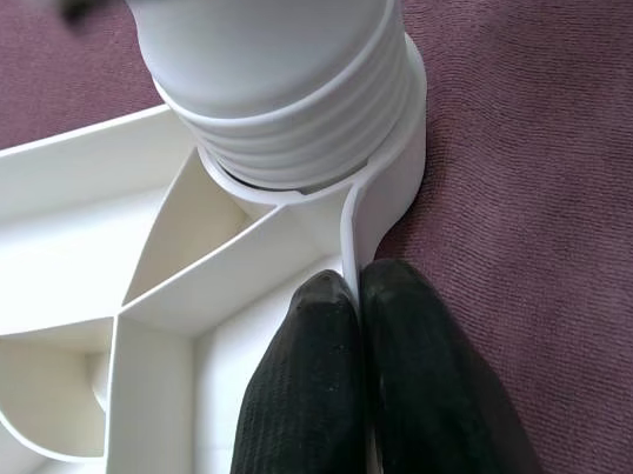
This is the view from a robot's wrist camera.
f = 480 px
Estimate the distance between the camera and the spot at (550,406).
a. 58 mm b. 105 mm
b

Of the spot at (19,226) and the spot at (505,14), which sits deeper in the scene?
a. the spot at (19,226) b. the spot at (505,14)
a

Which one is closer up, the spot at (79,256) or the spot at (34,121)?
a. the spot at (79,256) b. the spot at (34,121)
a

